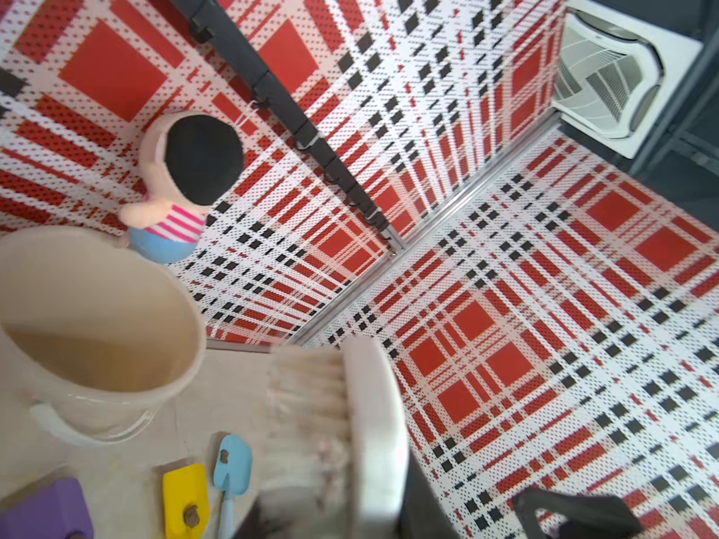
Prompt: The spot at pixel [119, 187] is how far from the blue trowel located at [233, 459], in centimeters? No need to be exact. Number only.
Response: 44

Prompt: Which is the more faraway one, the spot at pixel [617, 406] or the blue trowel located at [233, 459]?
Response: spot at pixel [617, 406]

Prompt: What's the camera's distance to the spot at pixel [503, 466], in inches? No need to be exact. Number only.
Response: 26

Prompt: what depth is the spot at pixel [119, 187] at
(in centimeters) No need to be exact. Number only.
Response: 38

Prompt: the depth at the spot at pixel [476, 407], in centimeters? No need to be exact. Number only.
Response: 71

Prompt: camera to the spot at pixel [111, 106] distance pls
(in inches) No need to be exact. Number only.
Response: 12

